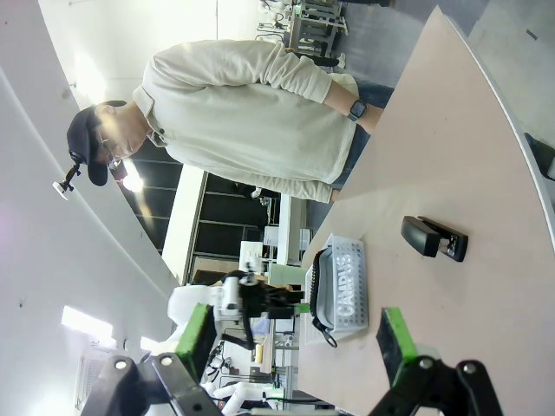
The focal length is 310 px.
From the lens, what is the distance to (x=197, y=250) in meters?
5.82

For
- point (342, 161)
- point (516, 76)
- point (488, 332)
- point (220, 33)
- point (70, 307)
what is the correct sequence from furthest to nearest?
point (220, 33)
point (70, 307)
point (516, 76)
point (342, 161)
point (488, 332)

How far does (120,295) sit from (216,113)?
10.391 ft

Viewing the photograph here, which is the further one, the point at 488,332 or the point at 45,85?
the point at 45,85

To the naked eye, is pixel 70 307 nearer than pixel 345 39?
Yes

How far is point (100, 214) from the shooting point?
9.444 ft

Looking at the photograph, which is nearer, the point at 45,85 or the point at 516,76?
the point at 516,76

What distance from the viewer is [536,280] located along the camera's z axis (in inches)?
8.10

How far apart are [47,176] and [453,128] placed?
2.63 m

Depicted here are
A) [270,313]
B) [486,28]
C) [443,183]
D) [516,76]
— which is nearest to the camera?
[443,183]

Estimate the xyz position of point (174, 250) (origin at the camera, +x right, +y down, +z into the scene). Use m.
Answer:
(-1.871, 0.648, 5.491)

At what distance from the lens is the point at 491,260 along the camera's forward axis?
27.3 cm

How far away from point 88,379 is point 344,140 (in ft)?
9.60

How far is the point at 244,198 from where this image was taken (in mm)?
5906

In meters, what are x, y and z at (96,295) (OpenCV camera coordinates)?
(-1.801, 0.804, 2.699)

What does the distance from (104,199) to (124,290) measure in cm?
112.3

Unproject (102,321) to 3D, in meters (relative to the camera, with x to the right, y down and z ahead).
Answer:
(-1.781, 1.097, 2.726)

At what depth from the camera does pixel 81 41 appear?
9.938 ft

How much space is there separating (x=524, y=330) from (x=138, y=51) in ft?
14.74

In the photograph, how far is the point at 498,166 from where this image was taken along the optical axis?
0.893 ft

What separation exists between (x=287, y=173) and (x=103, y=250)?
2764mm

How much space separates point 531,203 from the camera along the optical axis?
0.729 ft

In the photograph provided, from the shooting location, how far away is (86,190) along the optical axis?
8.527 feet
